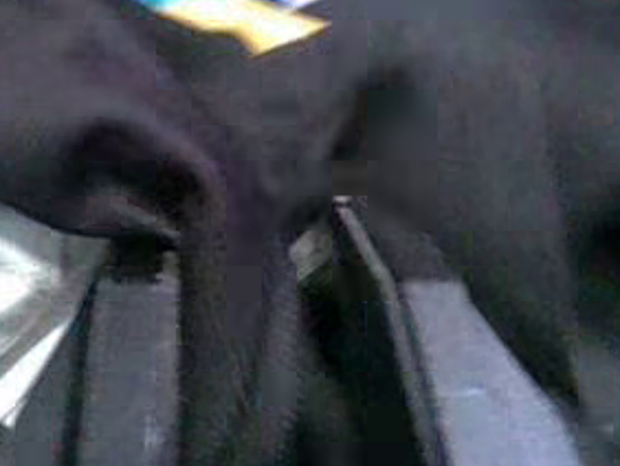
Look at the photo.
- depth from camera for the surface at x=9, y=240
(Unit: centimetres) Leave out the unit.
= 10
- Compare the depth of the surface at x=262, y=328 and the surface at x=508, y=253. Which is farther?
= surface at x=508, y=253
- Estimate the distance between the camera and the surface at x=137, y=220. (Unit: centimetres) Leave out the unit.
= 9
